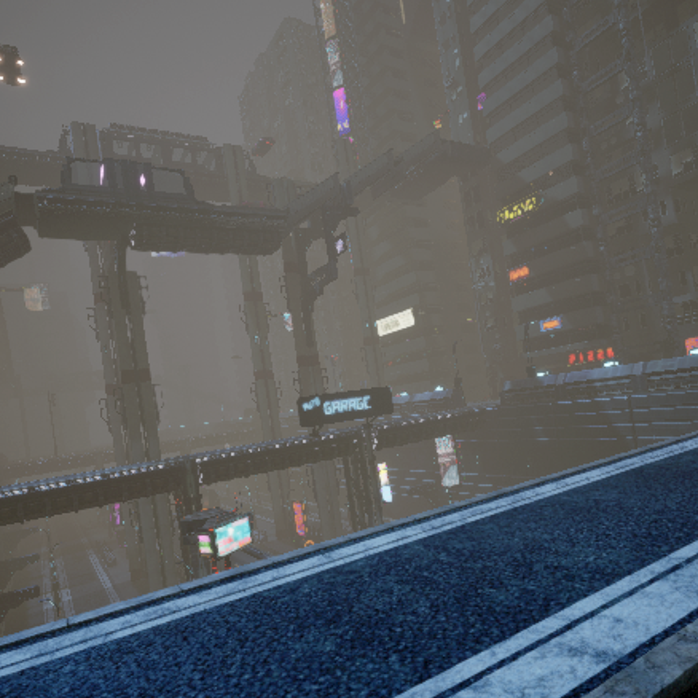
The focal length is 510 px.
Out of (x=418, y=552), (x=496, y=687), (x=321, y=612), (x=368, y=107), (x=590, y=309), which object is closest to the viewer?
(x=496, y=687)

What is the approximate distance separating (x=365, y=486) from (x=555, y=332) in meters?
25.4

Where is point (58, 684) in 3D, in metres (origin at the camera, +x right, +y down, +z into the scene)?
(-2.46, 2.84, 3.99)

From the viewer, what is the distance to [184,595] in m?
5.91

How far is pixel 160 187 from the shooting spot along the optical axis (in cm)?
5884

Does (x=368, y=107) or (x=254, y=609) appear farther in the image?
(x=368, y=107)

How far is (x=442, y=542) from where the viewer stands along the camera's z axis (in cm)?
662

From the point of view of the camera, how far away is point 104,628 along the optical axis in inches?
201

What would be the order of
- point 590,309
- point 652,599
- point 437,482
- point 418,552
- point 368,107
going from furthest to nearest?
1. point 368,107
2. point 437,482
3. point 590,309
4. point 418,552
5. point 652,599

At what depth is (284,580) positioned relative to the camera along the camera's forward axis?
232 inches

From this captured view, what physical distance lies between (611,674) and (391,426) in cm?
3698

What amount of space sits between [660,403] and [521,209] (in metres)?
26.5

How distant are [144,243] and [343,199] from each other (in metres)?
17.4

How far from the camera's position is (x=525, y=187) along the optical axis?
53341 mm

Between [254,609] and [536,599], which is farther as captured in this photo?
[254,609]

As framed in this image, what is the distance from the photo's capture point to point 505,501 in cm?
850

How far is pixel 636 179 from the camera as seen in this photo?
154 feet

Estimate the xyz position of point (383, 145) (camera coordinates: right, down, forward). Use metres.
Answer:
(4.82, -28.83, 76.82)

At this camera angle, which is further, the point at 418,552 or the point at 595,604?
the point at 418,552

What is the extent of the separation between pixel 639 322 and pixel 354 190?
92.8 ft

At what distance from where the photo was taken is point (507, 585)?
4.90 metres

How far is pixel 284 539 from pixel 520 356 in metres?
32.5

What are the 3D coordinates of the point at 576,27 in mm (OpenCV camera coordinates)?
(21022, -29484, 51098)
